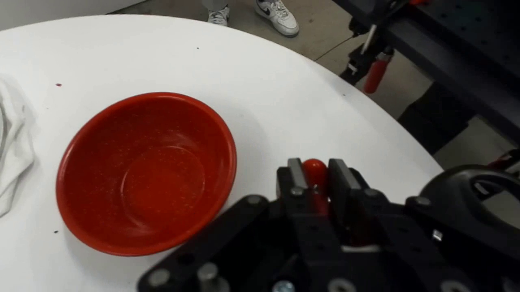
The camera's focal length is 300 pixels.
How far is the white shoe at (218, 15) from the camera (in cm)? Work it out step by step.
True size ≈ 9.9 cm
Edge pixels: (208, 14), (228, 16)
Size in pixels = √((228 − 208)² + (16 − 14)²) = 20 px
Distance = focal length × true size / size in pixels = 300 × 9.9 / 20 = 148.5 cm
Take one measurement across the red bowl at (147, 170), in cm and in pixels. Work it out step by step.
True size ≈ 15.8 cm
Edge pixels: (69, 228), (221, 119)
Size in pixels = √((221 − 69)² + (228 − 119)²) = 187 px
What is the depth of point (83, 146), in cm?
28.5
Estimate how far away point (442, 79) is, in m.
0.31
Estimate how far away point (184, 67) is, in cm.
40.5
